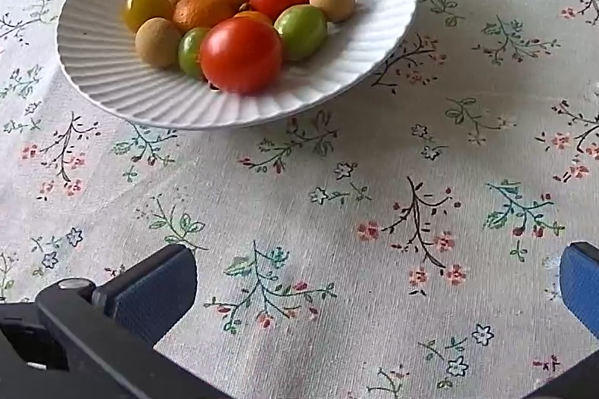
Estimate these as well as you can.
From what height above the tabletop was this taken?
0.232 m
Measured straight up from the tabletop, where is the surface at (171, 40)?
0.035 m
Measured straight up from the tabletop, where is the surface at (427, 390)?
0.000 m
